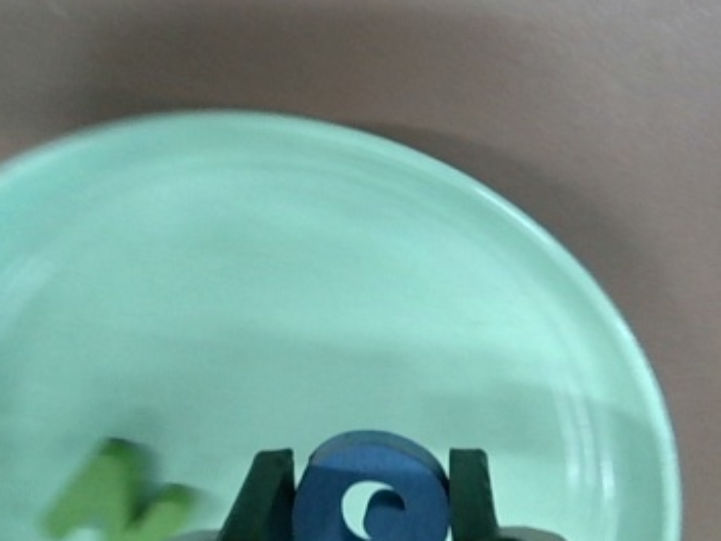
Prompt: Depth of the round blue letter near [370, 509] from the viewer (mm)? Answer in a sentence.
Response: The depth is 152 mm.

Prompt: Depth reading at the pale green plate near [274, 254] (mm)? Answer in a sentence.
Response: It's 192 mm away.

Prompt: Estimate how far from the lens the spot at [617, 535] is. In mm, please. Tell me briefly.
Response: Somewhere near 194 mm.

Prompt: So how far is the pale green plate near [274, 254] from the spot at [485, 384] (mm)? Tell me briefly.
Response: Straight line: 61 mm.

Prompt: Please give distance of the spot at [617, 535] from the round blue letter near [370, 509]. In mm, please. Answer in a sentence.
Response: I get 77 mm.

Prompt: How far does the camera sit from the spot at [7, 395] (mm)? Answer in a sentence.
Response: The camera is 210 mm from the spot at [7, 395].

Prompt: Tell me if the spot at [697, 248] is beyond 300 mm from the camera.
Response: no

